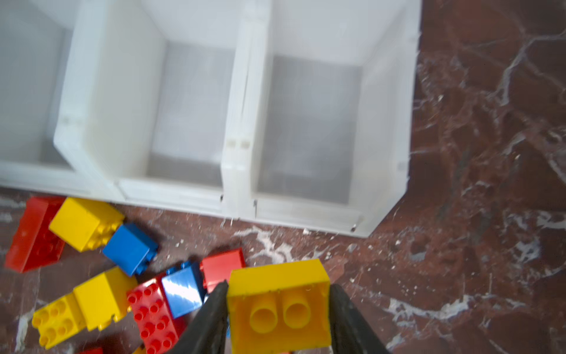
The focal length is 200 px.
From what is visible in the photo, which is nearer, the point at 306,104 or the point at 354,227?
the point at 354,227

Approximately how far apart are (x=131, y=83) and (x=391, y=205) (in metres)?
0.24

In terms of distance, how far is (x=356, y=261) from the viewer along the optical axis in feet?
0.70

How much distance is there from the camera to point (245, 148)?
139 mm

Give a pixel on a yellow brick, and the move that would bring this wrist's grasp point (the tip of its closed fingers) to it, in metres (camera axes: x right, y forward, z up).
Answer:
[277,306], offset (0.001, -0.012, 0.001)

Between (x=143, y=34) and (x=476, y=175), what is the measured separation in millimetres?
367

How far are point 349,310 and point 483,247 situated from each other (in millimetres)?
242

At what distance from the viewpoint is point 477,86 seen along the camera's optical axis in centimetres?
22.4

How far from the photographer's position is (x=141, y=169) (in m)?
0.21

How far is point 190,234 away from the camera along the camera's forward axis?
21.5 centimetres

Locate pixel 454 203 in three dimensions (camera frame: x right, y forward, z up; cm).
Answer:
(19.4, 21.6, -2.6)

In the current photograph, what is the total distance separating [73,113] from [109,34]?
0.06m

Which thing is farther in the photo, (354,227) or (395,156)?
(354,227)

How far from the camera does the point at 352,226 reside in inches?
7.06

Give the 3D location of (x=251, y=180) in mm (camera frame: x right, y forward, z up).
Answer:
(-19, 151, -2)

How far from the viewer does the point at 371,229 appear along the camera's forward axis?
17.6cm

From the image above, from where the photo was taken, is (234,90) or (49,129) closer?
(234,90)

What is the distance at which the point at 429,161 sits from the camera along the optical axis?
0.22m
